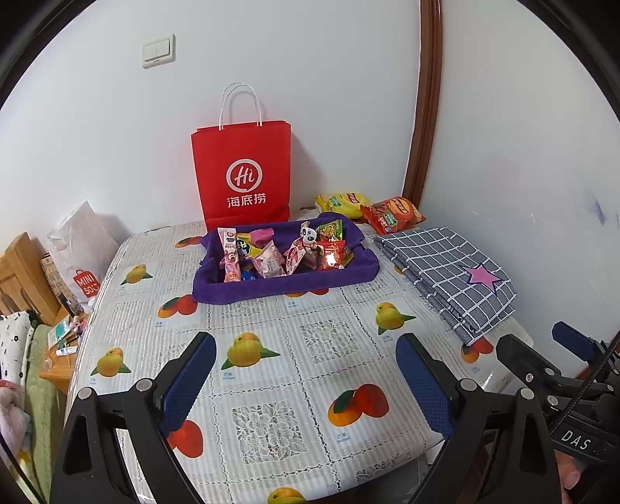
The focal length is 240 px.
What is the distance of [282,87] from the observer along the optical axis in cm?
48.7

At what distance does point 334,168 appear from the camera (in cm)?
69.0

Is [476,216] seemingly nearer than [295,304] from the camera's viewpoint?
No

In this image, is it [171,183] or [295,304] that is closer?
[295,304]

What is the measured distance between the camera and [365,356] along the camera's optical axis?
0.326 m

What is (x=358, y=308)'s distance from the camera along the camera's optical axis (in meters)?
0.407

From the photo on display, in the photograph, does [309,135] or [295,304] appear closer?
[295,304]

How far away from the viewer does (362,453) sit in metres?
0.215

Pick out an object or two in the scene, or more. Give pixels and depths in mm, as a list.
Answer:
- red bag (242, 170): 501 mm
- snack packets (269, 261): 428 mm
- purple tray (286, 285): 418 mm

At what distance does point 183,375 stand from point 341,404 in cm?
25.2

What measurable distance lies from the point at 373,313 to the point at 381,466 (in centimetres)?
25.4

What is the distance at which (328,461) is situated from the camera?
0.208 metres

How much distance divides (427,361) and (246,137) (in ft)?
1.721

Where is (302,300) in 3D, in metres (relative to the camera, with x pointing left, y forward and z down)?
(0.006, 0.419, 0.055)

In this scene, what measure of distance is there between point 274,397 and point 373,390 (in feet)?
0.432

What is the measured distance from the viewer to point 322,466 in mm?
203

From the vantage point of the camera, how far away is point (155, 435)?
0.147 feet

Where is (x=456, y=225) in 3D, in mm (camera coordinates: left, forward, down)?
(-483, 644, -139)
